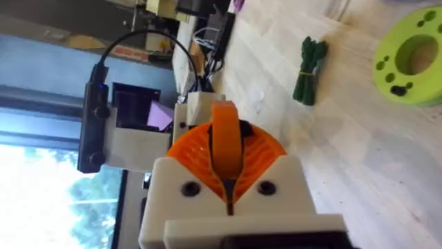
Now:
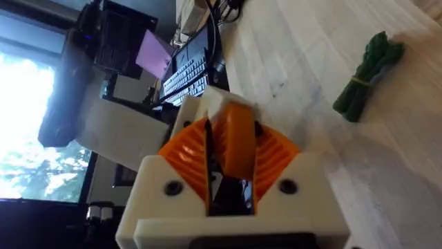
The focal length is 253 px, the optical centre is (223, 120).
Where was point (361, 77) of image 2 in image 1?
[305, 70]
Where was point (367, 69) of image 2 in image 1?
[306, 63]
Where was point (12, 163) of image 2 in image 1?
out of view
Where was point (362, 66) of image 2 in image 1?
[303, 63]
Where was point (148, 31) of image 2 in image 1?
[153, 101]
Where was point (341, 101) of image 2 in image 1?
[296, 90]
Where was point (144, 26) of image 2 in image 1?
[149, 98]
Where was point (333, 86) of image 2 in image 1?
[293, 87]
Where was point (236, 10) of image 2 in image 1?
[220, 61]
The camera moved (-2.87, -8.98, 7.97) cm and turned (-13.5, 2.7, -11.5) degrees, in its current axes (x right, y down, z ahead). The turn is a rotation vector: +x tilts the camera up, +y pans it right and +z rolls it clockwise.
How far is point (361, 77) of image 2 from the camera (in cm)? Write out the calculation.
Match in image 1: (305, 70)
Lens distortion: small
Corrected for the turn = (305, 70) rotated by (13.5, -2.7, 11.5) degrees = (312, 23)
Shift in y = 23 - 77 = -54 px
Pixels from centre = 23 - 120 = -97 px
Depth = (focal length × move down - pixels from centre × move ahead) / shift = (253 × (-8.98) - (-97) × 7.97) / (-54) = (-2271.94 - (-773.09)) / (-54) = -1498.85 / (-54) = 27.8 cm
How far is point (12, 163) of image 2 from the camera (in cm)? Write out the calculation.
Match in image 1: out of view, so can't triangulate
Estimated depth ≈ 273.7 cm
